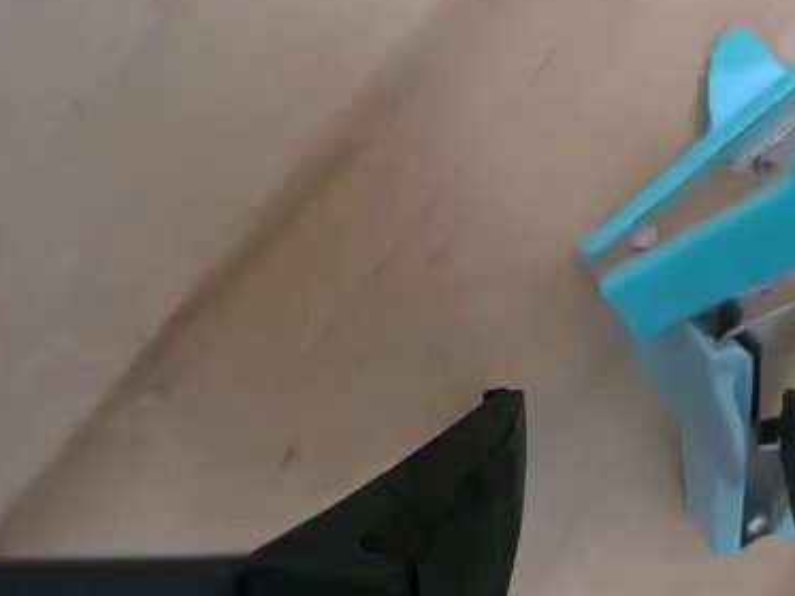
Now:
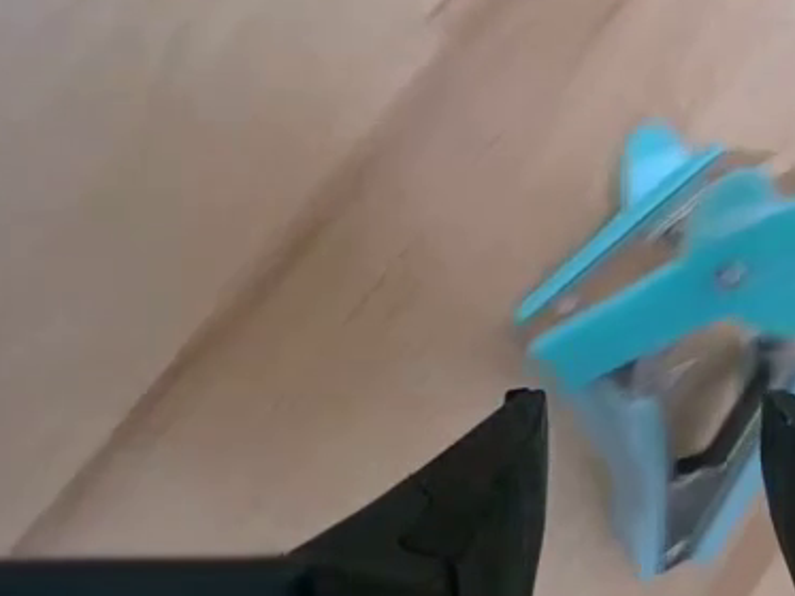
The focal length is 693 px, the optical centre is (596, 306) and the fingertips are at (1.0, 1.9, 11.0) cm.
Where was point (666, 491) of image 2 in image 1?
[749, 456]
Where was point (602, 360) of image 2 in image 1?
[682, 303]
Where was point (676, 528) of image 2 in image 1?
[753, 502]
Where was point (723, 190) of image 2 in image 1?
out of view
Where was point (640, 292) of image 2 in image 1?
[731, 223]
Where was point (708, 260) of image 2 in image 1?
out of view
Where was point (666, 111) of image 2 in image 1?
[754, 21]
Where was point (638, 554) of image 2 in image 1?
[718, 526]
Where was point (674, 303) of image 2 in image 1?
[772, 235]
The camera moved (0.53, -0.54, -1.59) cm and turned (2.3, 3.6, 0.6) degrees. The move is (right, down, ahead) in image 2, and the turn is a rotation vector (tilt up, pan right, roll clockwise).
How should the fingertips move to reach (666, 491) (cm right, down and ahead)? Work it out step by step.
Match in image 1: (749, 456)
Lens distortion: small
With the camera's turn undone = (749, 456) rotated by (-2.3, -3.6, -0.6) degrees = (707, 482)
Parallax in x = 707 − 666 = 41 px
Pixels from centre = 707 − 596 = 111 px
Depth = (focal length × move right − pixels from centre × move ahead) / parallax = (693 × 0.53 − 111 × (-1.59)) / 41 = (367.29 − (-176.49)) / 41 = 543.78 / 41 = 13.3 cm
Right of the camera = (x − centre x) × depth / focal length = (666 − 596) × 13.3 / 693 = 1.3 cm
Down from the camera = (y − centre y) × depth / focal length = (491 − 306) × 13.3 / 693 = 3.6 cm
Offset = (right, down, depth) − fingertips = (1.3, 3.6, 13.3) − (1.0, 1.9, 11.0) = (0.3, 1.7, 2.3) cm
Between the fingers? no
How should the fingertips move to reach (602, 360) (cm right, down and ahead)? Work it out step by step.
Match in image 1: (682, 303)
Lens distortion: small
With the camera's turn undone = (682, 303) rotated by (-2.3, -3.6, -0.6) degrees = (638, 330)
Parallax in x = 638 − 602 = 36 px
Pixels from centre = 638 − 596 = 42 px
Depth = (focal length × move right − pixels from centre × move ahead) / parallax = (693 × 0.53 − 42 × (-1.59)) / 36 = (367.29 − (-66.78)) / 36 = 434.07 / 36 = 12.1 cm
Right of the camera = (x − centre x) × depth / focal length = (602 − 596) × 12.1 / 693 = 0.1 cm
Down from the camera = (y − centre y) × depth / focal length = (360 − 306) × 12.1 / 693 = 0.9 cm
Offset = (right, down, depth) − fingertips = (0.1, 0.9, 12.1) − (1.0, 1.9, 11.0) = (-0.9, -1.0, 1.1) cm
Between the fingers? maybe
